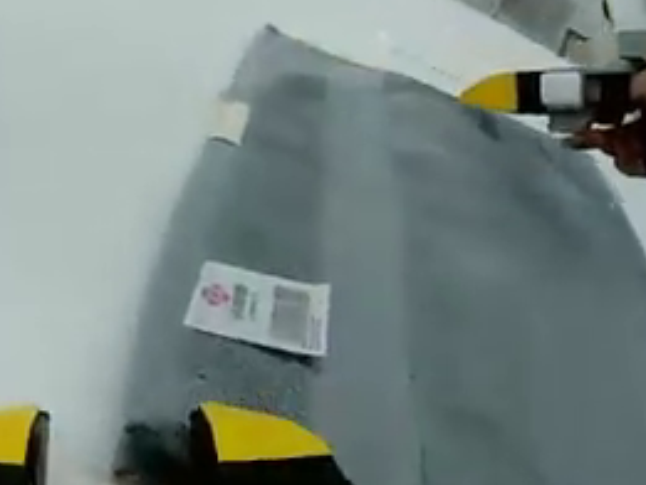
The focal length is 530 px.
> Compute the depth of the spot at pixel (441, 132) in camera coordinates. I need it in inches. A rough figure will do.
15 inches.
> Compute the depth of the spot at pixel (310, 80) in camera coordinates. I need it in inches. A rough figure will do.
14 inches.
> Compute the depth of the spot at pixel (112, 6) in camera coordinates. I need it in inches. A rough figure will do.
13 inches.
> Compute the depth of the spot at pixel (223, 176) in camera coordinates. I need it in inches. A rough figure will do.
9 inches.
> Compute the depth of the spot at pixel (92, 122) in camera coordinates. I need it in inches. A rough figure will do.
9 inches.
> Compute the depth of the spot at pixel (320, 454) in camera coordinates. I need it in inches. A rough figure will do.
4 inches.
